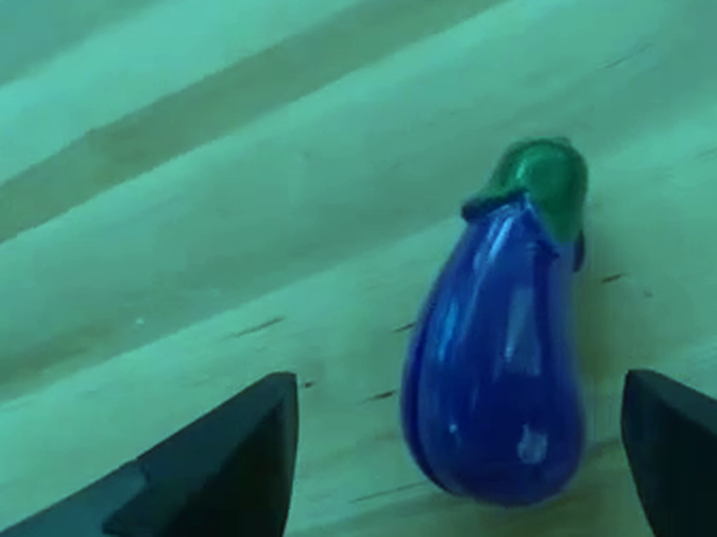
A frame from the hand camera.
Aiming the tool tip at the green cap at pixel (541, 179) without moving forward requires 0.017 meters to the right and 0.028 meters up.
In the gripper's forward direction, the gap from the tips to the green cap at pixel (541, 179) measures 0.037 meters.
